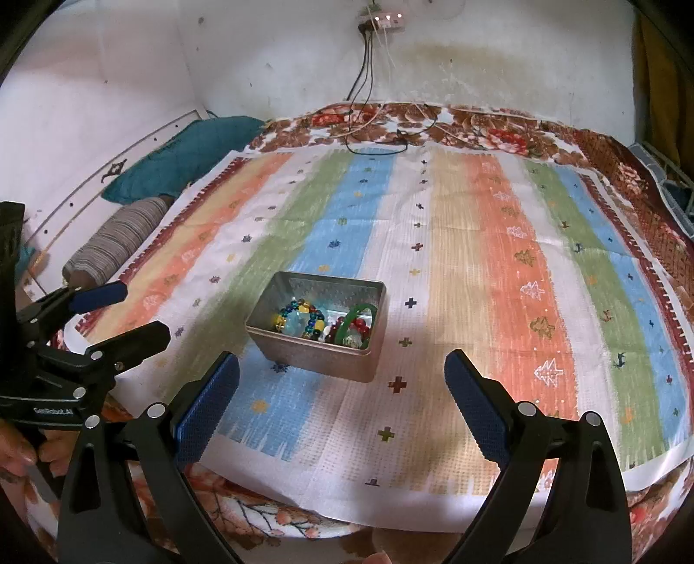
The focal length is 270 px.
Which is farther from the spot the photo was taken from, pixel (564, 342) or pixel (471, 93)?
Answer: Pixel (471, 93)
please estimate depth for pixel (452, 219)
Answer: 45.0 centimeters
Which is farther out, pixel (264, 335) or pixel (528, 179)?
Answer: Pixel (528, 179)
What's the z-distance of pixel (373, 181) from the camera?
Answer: 58.7 centimeters
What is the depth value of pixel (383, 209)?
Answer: 49.6 centimeters
